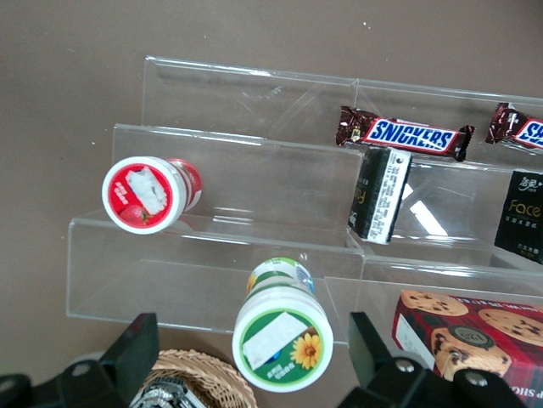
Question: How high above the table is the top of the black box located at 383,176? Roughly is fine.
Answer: Measured up from the table, the highest point of the black box located at 383,176 is at 14 cm.

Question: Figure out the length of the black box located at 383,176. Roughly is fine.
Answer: The longest side of the black box located at 383,176 is approximately 7 cm.

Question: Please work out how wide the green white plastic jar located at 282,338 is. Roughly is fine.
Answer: The span of the green white plastic jar located at 282,338 from edge to edge is 5 cm.

